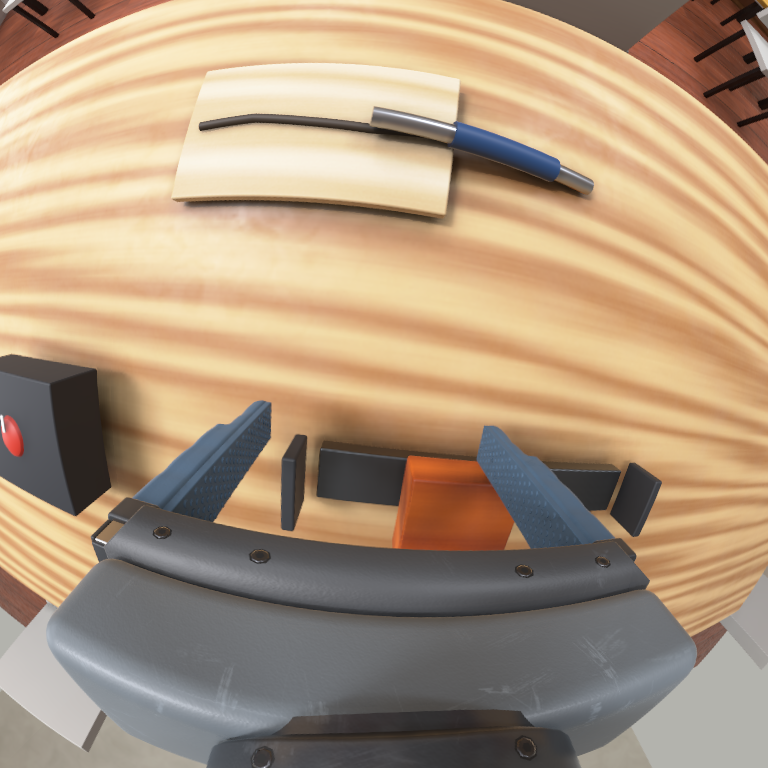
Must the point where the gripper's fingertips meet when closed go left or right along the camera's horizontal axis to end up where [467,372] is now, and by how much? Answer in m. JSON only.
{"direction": "right", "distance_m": 0.071}

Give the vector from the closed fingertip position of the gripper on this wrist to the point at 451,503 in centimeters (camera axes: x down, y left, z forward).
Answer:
(4.4, -4.5, -0.5)

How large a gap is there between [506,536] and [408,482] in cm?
7.9

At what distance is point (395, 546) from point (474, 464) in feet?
0.260

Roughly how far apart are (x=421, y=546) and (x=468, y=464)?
63 millimetres

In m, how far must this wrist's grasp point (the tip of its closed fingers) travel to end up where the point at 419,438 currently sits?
0.087

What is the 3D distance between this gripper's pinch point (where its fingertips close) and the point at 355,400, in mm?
74

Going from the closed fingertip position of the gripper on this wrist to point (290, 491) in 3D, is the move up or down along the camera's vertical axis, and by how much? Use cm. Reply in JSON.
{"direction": "down", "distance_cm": 4.3}

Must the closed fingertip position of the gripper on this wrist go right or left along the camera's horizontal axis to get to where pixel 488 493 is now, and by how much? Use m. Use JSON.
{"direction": "right", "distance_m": 0.069}

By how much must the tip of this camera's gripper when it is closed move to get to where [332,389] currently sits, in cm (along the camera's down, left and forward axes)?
(-2.5, 3.7, 6.7)

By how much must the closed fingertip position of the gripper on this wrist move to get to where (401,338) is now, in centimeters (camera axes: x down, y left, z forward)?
(-6.4, -1.8, 6.0)

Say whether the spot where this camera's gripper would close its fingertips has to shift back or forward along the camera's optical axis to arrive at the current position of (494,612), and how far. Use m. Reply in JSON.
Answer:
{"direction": "back", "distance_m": 0.150}

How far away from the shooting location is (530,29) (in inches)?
7.68

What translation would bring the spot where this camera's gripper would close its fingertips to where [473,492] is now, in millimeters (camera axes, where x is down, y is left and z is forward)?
(37, -59, -6)

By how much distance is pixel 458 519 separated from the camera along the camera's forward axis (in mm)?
204

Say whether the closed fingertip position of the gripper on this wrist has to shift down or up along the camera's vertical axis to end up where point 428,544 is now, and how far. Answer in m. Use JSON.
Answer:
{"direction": "down", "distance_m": 0.075}

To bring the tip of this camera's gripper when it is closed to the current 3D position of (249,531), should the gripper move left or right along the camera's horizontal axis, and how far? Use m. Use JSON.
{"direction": "left", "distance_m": 0.027}

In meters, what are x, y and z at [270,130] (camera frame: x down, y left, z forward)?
(-0.195, 0.087, 0.208)

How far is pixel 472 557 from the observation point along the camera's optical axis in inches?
2.83

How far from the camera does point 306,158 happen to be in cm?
21.5
